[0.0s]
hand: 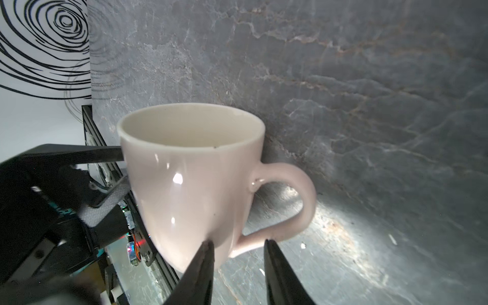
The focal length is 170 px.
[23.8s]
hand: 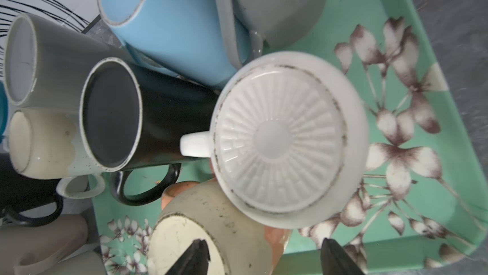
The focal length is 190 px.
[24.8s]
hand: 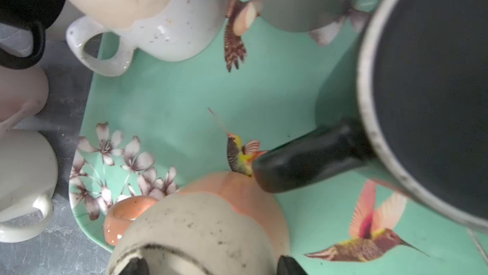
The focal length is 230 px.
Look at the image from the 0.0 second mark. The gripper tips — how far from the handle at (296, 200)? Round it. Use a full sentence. The gap between the jaw tips and the handle at (296, 200) is about 2 inches.
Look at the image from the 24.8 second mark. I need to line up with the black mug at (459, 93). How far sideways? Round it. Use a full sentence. The arm's lateral step to align the jaws with the black mug at (459, 93) is 3 inches right.
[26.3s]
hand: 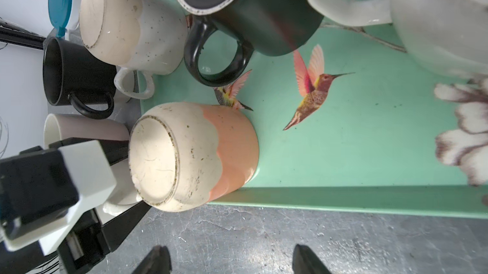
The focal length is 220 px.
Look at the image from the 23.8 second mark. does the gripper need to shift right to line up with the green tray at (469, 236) Yes.
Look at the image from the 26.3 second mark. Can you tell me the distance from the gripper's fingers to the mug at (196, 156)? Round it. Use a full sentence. From the fingertips, the distance to the mug at (196, 156) comes to 3 inches.
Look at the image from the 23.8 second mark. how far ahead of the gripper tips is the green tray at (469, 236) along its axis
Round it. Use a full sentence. The axial distance from the jaws to the green tray at (469, 236) is 1 inch.
